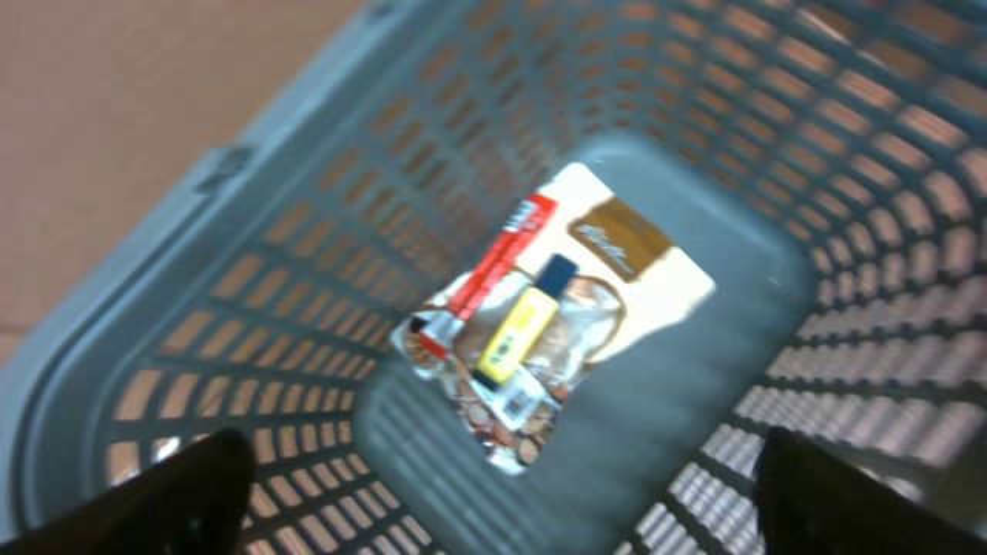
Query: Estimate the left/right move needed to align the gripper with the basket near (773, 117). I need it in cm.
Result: 17.7 right
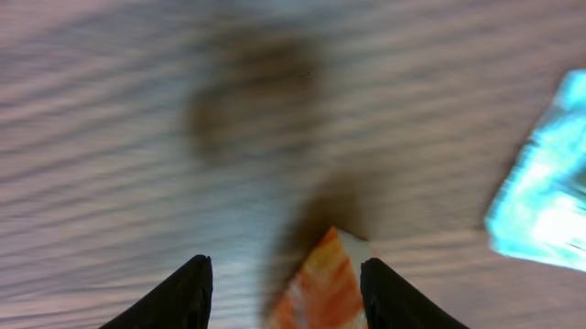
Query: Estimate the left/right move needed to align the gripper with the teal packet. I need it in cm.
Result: 10.6 right
